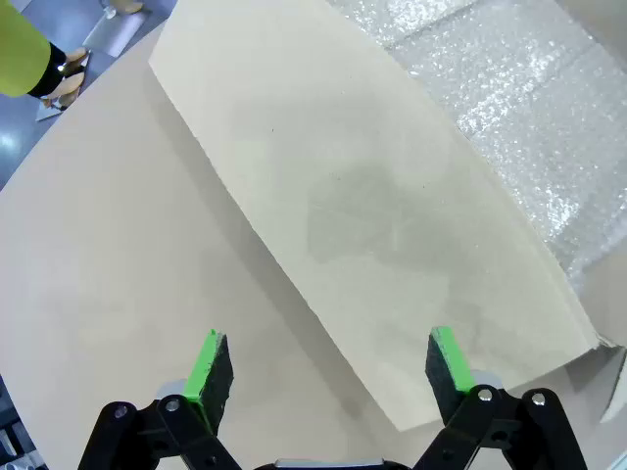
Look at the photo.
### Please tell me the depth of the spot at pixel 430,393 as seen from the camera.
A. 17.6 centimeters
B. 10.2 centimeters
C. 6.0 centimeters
A

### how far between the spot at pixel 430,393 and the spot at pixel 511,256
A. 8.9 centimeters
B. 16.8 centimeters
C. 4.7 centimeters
A

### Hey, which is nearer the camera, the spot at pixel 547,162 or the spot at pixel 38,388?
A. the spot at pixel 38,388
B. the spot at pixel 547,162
B

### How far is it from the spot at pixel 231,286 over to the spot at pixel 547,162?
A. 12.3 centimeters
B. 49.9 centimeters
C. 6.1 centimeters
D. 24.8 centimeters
D

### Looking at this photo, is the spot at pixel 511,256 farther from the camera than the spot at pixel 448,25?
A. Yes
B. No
B

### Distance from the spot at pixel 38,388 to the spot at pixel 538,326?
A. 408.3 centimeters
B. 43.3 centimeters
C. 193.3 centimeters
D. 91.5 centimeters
B

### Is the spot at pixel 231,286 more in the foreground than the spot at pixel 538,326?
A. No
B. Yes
A

